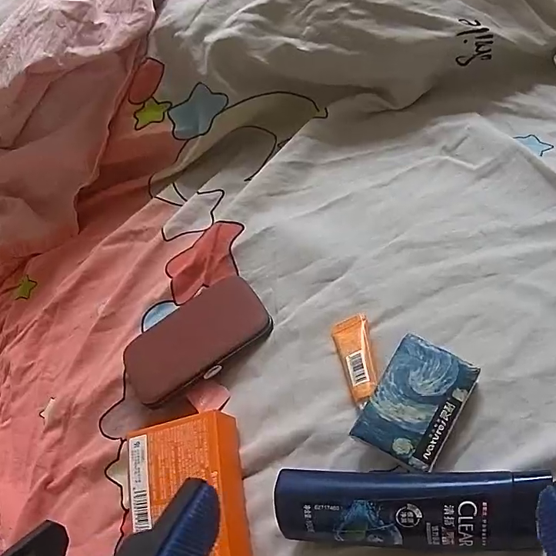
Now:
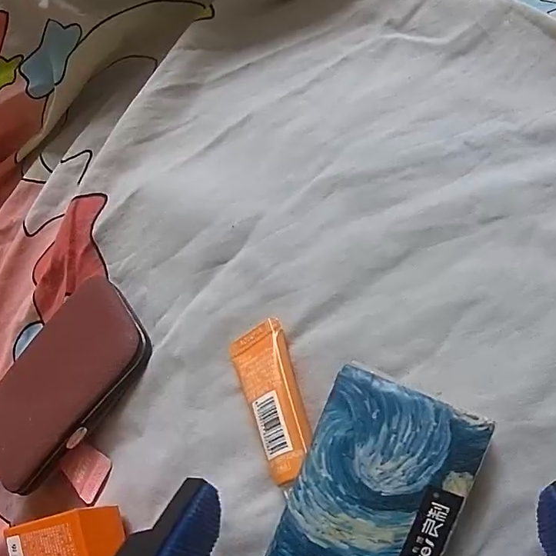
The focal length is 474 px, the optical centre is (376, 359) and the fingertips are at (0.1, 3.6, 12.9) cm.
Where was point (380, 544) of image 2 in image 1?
[418, 420]
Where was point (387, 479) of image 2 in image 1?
[424, 388]
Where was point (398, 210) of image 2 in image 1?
[439, 264]
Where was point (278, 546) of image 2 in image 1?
[362, 420]
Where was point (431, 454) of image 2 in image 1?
[448, 378]
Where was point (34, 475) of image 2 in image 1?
[171, 394]
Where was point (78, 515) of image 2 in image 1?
[216, 413]
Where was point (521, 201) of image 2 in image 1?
[506, 266]
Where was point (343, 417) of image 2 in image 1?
[405, 357]
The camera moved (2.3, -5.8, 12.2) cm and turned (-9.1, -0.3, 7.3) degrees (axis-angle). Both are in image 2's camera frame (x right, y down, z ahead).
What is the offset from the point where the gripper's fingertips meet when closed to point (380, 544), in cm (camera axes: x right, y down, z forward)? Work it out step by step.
Same point in image 1: (418, 420)
Lens distortion: small
With the camera's turn undone = (418, 420) rotated by (9.1, 0.3, -7.3) degrees = (423, 339)
Parallax in y = 339 - 544 = -205 px
Pixels from centre = 339 - 359 = -20 px
Depth = (focal length * move down - pixels from centre * move ahead) / parallax = (474 * (-5.8) - (-20) * 12.2) / (-205) = (-2749.2 - (-244)) / (-205) = -2505.2 / (-205) = 12.2 cm
Right of the camera ≈ 0.1 cm
Down from the camera ≈ 5.0 cm
From the fingertips = (right, down, depth) - fingertips = (0.1, 5.0, 12.2) - (0.1, 3.6, 12.9) = (0.0, 1.4, -0.7) cm
Between the fingers? maybe
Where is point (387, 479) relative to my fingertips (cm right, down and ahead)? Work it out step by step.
Same point in image 1: (424, 388)
Lens distortion: small
With the camera's turn undone = (424, 388) rotated by (9.1, 0.3, -7.3) degrees = (425, 306)
Parallax in y = 306 - 479 = -173 px
Pixels from centre = 306 - 359 = -53 px
Depth = (focal length * move down - pixels from centre * move ahead) / parallax = (474 * (-5.8) - (-53) * 12.2) / (-173) = (-2749.2 - (-646.6)) / (-173) = -2102.6 / (-173) = 12.2 cm
Right of the camera = (x - centre x) * depth / focal length = (387 - 376) * 12.2 / 474 = 0.3 cm
Down from the camera = (y - centre y) * depth / focal length = (479 - 359) * 12.2 / 474 = 3.1 cm
From the fingertips = (right, down, depth) - fingertips = (0.3, 3.1, 12.2) - (0.1, 3.6, 12.9) = (0.2, -0.5, -0.7) cm
Between the fingers? yes
